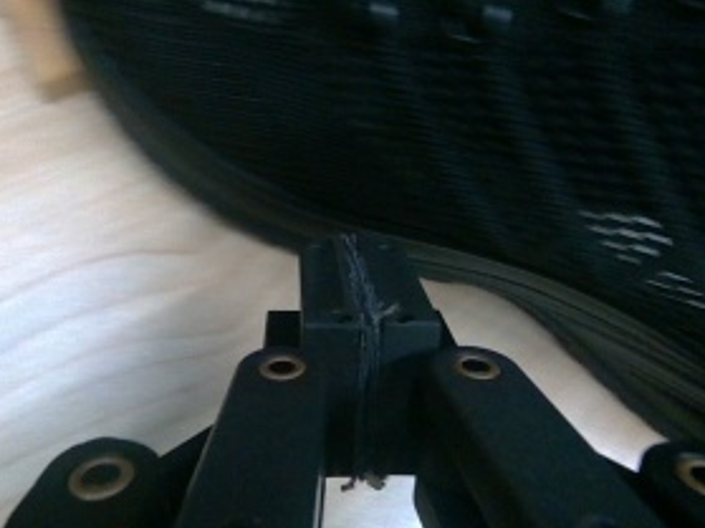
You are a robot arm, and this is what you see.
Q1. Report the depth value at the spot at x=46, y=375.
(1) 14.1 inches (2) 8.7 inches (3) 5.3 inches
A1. 3

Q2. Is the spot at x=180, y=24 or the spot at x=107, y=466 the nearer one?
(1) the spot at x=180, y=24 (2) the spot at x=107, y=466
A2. 2

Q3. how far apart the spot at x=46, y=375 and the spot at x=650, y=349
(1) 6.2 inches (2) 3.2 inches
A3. 1

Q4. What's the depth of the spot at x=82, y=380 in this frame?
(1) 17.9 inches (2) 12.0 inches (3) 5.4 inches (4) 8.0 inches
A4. 3

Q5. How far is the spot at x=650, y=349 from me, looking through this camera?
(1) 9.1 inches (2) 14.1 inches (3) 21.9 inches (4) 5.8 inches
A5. 4

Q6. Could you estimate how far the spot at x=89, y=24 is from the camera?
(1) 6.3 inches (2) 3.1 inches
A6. 1

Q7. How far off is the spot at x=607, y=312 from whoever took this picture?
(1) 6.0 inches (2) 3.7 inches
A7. 1

